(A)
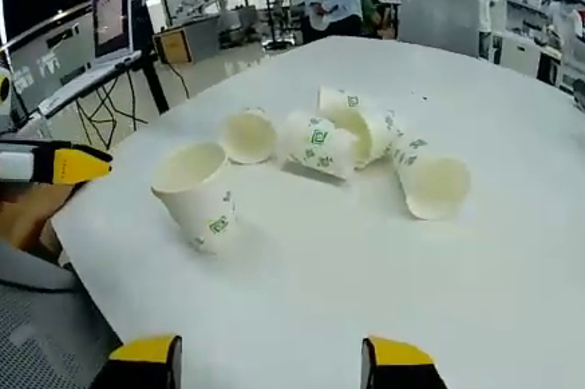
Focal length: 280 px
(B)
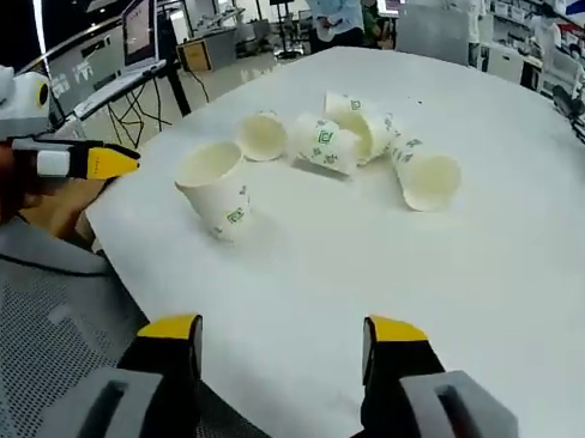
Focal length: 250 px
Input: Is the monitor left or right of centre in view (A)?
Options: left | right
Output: left
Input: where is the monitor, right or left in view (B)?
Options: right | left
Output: left
